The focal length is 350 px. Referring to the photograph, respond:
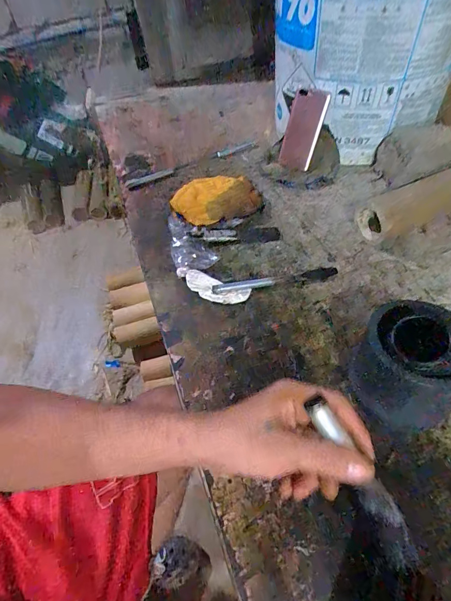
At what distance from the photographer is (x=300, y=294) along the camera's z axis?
0.505m

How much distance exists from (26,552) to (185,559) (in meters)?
0.484

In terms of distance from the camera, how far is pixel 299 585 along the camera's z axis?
299mm

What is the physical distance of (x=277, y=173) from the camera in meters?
0.696

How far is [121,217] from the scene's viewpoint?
4.706 feet

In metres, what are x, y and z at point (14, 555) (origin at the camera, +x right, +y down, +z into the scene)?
(-0.224, 0.270, 0.371)

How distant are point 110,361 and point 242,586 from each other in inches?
33.62

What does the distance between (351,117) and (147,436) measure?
25.93 inches

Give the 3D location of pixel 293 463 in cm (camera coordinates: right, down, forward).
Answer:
(5.1, 12.2, 26.2)

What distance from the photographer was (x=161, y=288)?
53.1cm

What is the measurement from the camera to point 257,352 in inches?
17.68

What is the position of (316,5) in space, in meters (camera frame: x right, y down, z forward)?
(0.147, -0.478, 0.567)

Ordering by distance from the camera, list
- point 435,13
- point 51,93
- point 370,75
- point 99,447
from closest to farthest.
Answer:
point 99,447 < point 435,13 < point 370,75 < point 51,93

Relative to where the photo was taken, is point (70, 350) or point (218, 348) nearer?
point (218, 348)

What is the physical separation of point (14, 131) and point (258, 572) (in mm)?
1628

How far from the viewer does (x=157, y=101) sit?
40.10 inches

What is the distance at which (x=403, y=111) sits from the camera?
64.8 centimetres

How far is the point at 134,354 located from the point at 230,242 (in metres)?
0.584

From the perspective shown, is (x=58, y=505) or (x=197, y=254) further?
(x=197, y=254)

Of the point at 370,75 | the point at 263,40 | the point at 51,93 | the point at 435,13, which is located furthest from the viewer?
the point at 51,93

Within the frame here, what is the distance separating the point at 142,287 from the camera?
43.02 inches

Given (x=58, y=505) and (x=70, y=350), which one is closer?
(x=58, y=505)

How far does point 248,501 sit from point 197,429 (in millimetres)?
121
